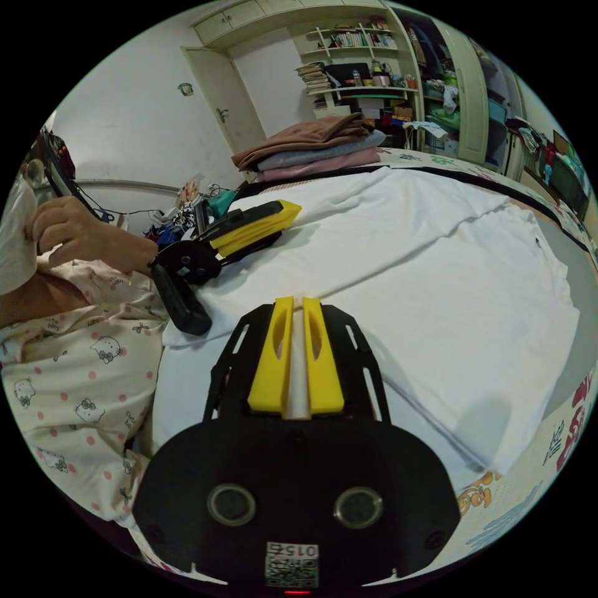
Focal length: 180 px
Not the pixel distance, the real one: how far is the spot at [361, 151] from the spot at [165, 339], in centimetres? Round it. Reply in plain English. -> In the real scene, the spot at [361, 151] and the spot at [165, 339] are separated by 102 centimetres, point to point.
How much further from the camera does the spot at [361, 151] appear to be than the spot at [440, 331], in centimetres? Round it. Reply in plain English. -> The distance from the camera to the spot at [361, 151] exceeds that to the spot at [440, 331] by 40 centimetres.
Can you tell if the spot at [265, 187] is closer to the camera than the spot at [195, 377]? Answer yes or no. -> no
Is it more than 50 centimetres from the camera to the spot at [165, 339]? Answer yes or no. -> no
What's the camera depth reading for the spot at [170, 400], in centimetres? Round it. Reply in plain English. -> From the lens, the spot at [170, 400] is about 25 centimetres away.
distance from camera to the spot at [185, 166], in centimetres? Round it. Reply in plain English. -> The estimated depth of the spot at [185, 166] from the camera is 155 centimetres.
